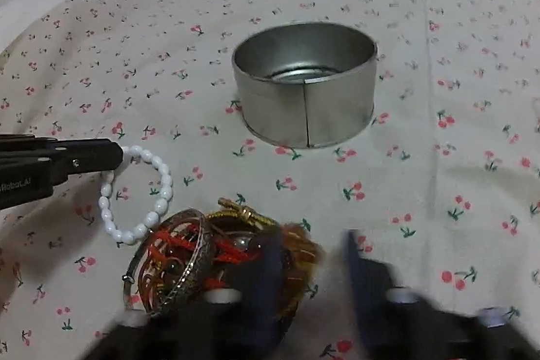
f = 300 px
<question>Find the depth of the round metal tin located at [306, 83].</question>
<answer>Somewhere near 0.159 m.</answer>
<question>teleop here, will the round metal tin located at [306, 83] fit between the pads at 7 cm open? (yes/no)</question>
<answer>no</answer>
